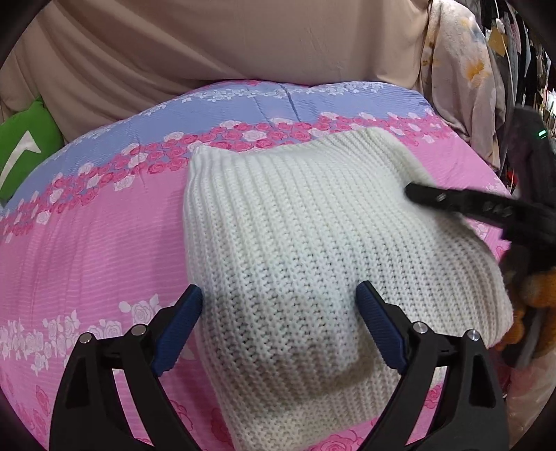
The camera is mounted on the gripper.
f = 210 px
Which is more close to camera, point [212, 175] or point [304, 102]? Answer: Point [212, 175].
hey which is further back, the cream knitted garment near [313, 264] or point [173, 314] Answer: The cream knitted garment near [313, 264].
